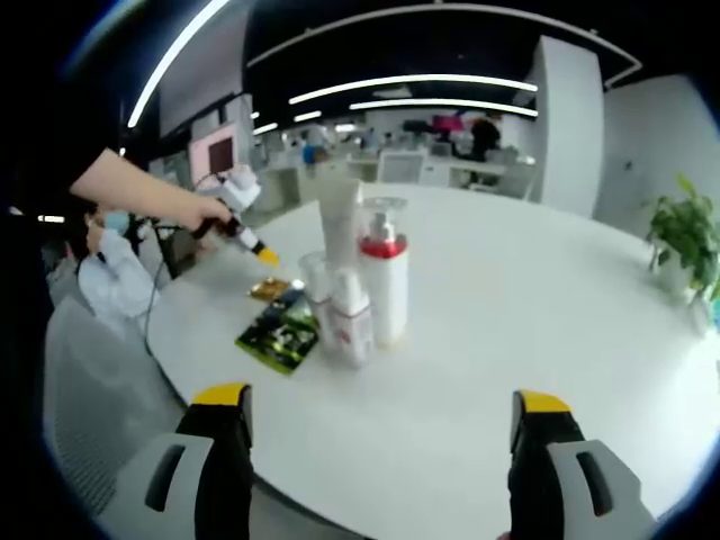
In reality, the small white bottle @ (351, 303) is 4 cm wide.
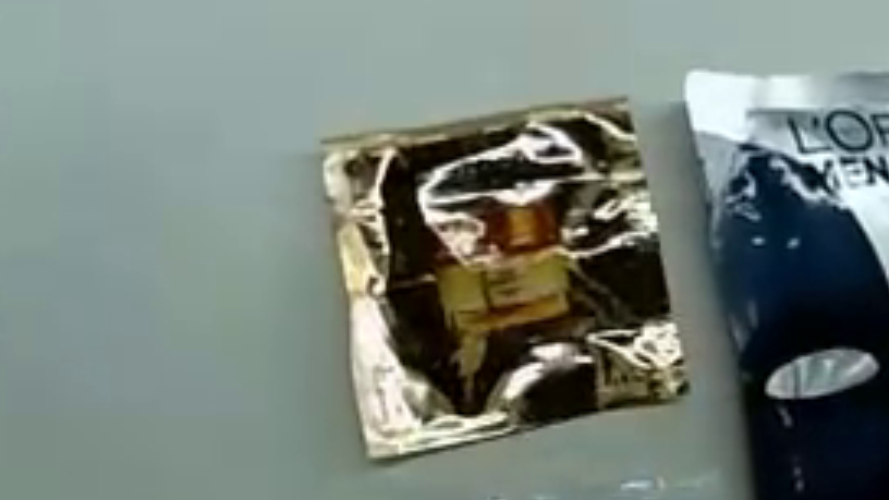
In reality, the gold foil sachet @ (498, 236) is 6 cm wide.
